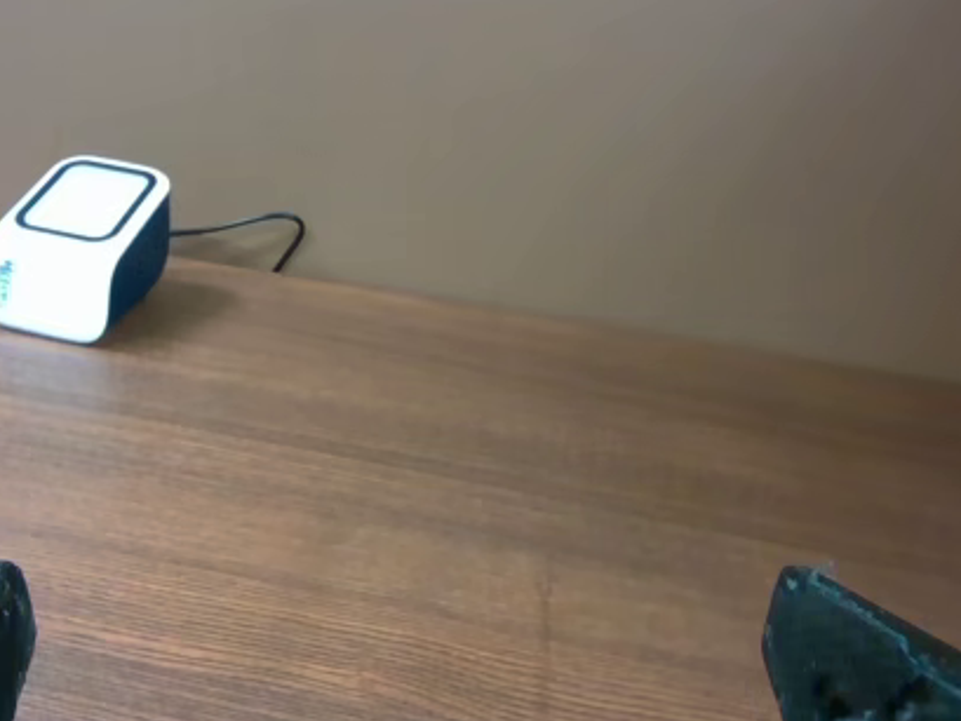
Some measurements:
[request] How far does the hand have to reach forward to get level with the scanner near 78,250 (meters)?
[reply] 0.377 meters
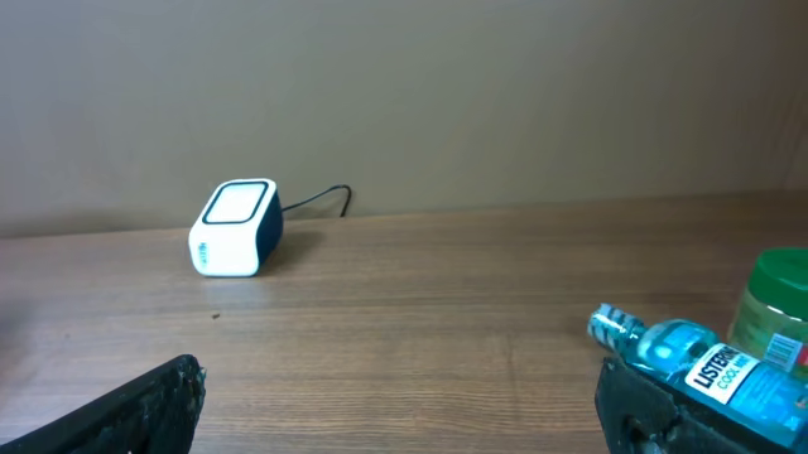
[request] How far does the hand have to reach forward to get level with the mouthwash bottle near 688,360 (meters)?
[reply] 0.140 meters
